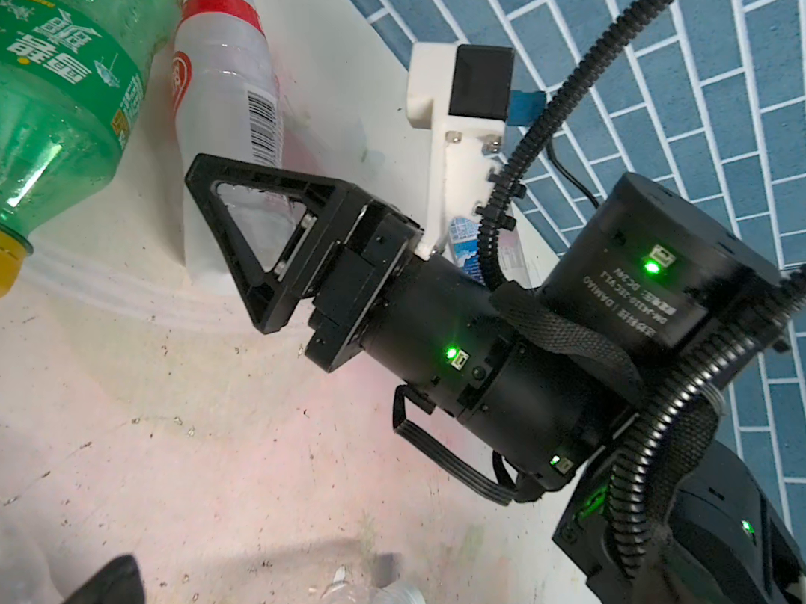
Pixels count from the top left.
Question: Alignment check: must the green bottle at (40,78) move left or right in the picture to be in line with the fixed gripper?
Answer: Right.

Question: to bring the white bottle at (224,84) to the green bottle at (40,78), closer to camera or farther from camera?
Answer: Closer.

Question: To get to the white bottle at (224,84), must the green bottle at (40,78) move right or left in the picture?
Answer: Right.

